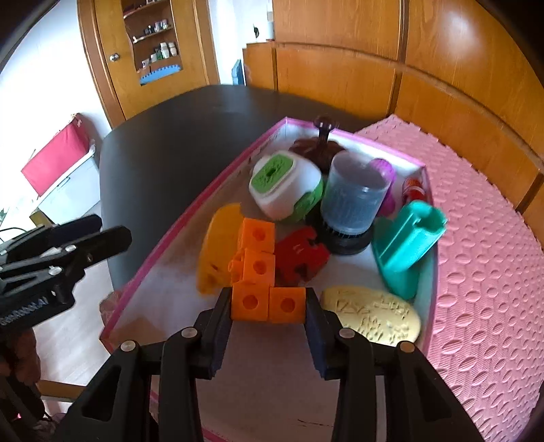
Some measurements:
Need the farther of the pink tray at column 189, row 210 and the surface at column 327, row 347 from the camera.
the pink tray at column 189, row 210
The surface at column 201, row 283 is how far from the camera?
about 13.4 centimetres
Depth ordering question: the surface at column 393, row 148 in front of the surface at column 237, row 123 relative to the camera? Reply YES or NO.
YES
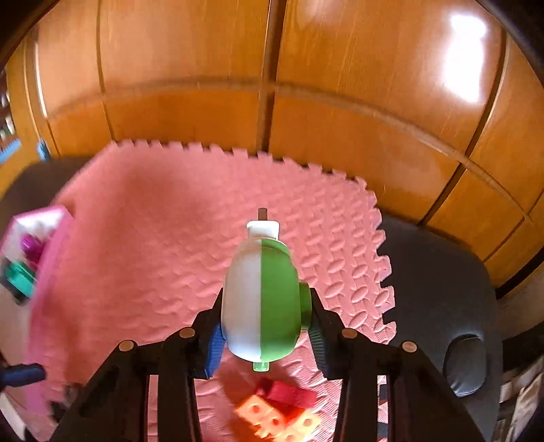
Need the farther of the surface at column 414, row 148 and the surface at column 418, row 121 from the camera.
the surface at column 414, row 148
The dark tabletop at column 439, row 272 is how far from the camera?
about 27.7 centimetres
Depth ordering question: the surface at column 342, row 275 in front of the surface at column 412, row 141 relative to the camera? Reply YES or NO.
YES
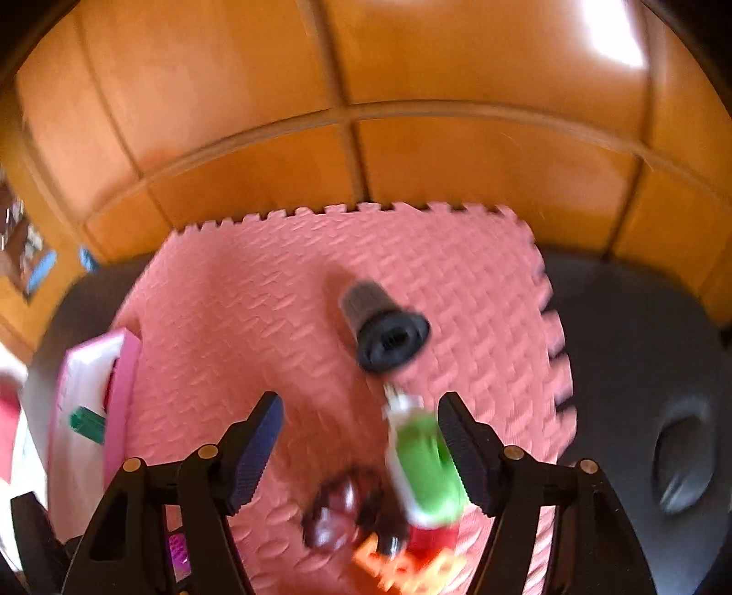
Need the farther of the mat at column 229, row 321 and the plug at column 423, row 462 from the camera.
the mat
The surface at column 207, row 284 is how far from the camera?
about 31.7 centimetres
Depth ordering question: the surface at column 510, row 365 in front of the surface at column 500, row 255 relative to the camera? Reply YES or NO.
YES
